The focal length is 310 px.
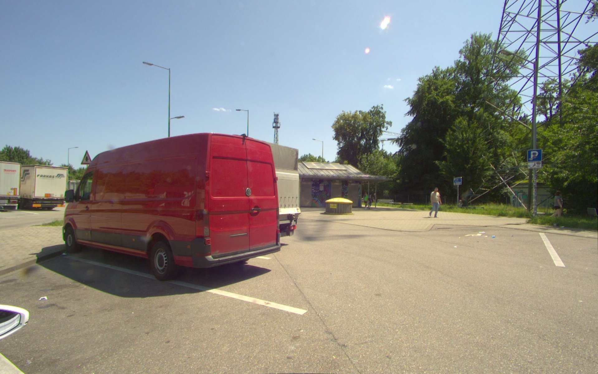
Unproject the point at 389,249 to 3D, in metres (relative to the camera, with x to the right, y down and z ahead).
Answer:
(2.50, 1.53, 8.50)

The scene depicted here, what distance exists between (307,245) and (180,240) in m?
4.75

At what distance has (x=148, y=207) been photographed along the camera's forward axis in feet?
18.7

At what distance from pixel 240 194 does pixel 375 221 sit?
12942 millimetres

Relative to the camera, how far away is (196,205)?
194 inches

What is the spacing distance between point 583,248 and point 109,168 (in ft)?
41.4

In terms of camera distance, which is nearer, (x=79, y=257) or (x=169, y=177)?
(x=169, y=177)

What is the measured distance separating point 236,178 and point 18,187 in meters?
30.1

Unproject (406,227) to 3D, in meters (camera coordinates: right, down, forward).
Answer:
(5.01, 1.57, 14.26)

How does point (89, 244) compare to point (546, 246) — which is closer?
point (89, 244)

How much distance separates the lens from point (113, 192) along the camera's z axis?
6668 mm

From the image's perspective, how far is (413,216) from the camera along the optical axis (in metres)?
19.8

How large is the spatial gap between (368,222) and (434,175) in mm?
38274

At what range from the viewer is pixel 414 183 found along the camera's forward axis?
175ft

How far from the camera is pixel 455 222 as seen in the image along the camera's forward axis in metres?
16.1

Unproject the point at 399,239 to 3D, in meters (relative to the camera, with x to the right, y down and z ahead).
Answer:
(3.47, 1.54, 10.55)

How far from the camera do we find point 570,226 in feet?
44.8

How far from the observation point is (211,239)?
4.89 metres

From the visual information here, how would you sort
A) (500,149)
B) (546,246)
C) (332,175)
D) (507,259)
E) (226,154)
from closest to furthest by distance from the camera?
1. (226,154)
2. (507,259)
3. (546,246)
4. (332,175)
5. (500,149)

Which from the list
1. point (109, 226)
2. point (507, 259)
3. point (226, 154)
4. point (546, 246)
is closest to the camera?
point (226, 154)

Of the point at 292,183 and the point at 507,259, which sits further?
the point at 292,183

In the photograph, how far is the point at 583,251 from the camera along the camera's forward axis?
8267 mm

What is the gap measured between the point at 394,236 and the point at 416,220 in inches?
265
